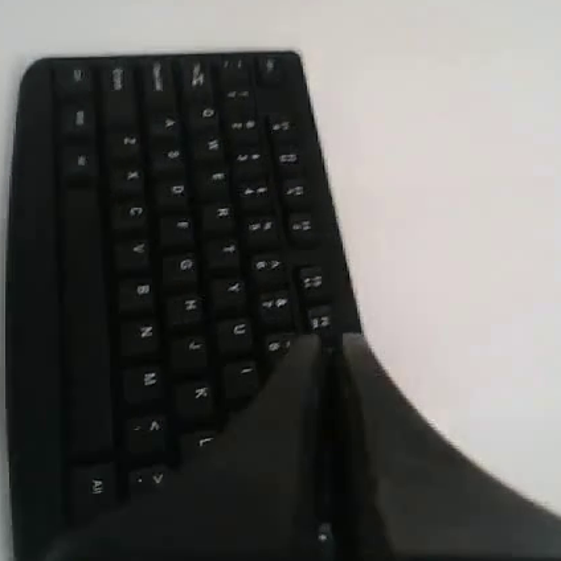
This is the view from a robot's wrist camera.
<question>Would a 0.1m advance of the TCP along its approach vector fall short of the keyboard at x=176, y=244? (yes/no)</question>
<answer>Yes.</answer>
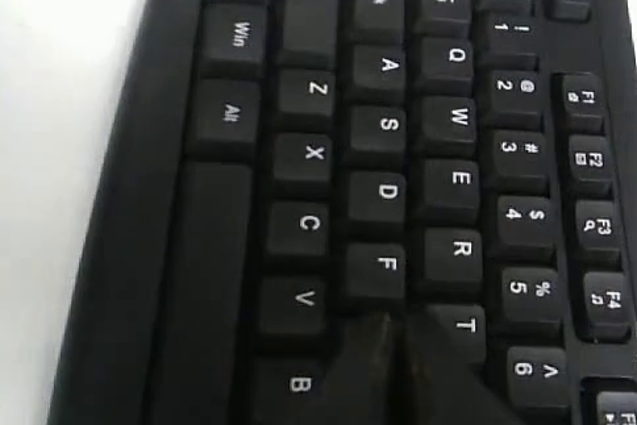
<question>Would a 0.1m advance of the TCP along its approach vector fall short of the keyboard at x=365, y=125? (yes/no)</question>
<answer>No.</answer>
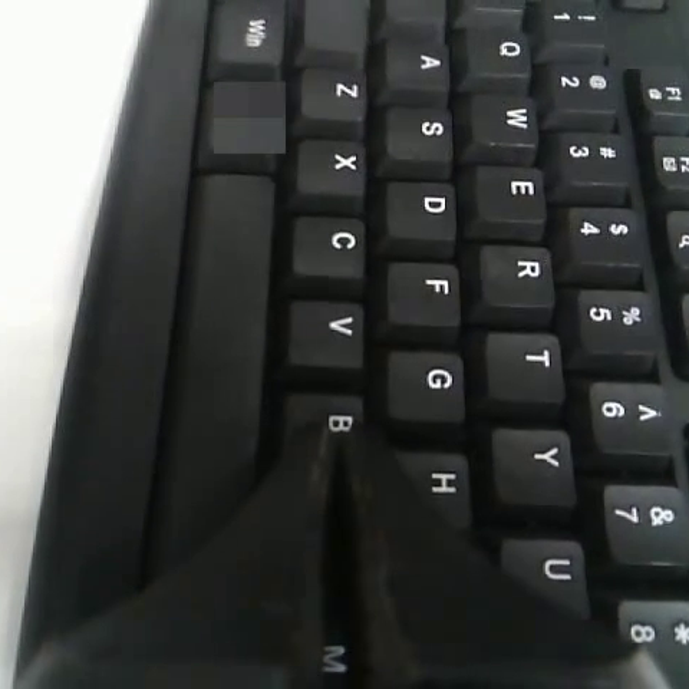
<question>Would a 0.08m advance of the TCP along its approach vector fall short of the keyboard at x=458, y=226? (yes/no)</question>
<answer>No.</answer>
